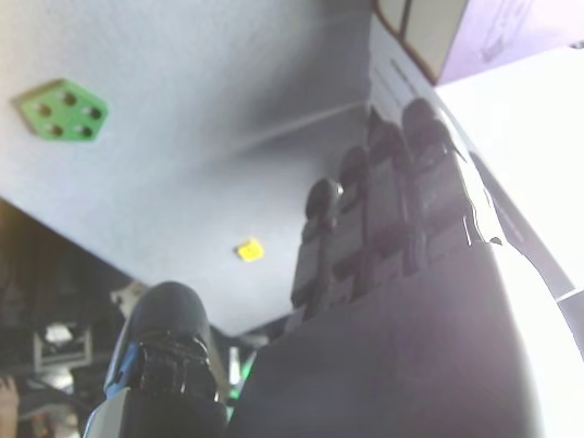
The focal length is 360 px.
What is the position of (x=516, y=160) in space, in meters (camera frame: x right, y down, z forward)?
(0.108, -0.029, 0.167)

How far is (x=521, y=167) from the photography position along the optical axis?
0.541 feet

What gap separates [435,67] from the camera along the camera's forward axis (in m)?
0.174

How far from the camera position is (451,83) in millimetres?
184

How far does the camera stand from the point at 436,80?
17.7cm

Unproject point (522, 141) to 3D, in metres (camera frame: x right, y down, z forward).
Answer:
(0.117, -0.040, 0.175)

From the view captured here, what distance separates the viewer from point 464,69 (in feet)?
0.592

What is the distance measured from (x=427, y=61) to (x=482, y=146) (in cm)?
5.1

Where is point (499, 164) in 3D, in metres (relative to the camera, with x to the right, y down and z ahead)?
(0.098, -0.026, 0.163)

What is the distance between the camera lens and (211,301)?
44.8cm

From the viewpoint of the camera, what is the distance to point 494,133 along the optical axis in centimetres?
17.2

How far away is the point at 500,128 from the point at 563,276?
8.0cm

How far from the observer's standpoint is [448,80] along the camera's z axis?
0.592 ft

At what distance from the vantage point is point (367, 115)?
0.274 meters
